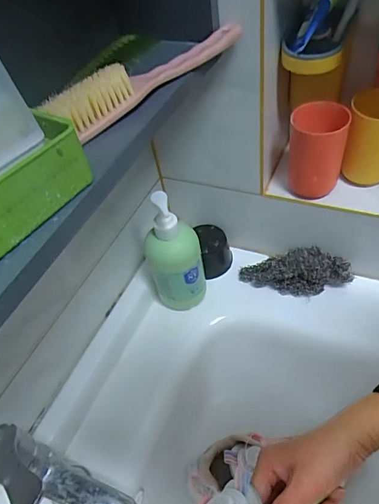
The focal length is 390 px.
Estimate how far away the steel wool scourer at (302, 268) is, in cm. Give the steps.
Opposite edges: (253, 286), (346, 260)
Real size across the view ≈ 14.2 cm
Size in the image = sqrt((346 - 253)^2 + (286 - 260)^2) = 97 px
Depth = focal length * real size / size in the image = 390 * 14.2 / 97 = 57.1 cm
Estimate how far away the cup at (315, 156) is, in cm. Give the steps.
Opposite edges: (321, 100), (316, 199)
Real size across the view ≈ 12.6 cm
Size in the image = sqrt((321 - 316)^2 + (199 - 100)^2) = 99 px
Depth = focal length * real size / size in the image = 390 * 12.6 / 99 = 49.6 cm
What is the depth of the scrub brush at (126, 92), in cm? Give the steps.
Opposite edges: (75, 133), (239, 25)
Real size across the view ≈ 16.8 cm
Size in the image = sqrt((239 - 75)^2 + (133 - 25)^2) = 196 px
Depth = focal length * real size / size in the image = 390 * 16.8 / 196 = 33.4 cm
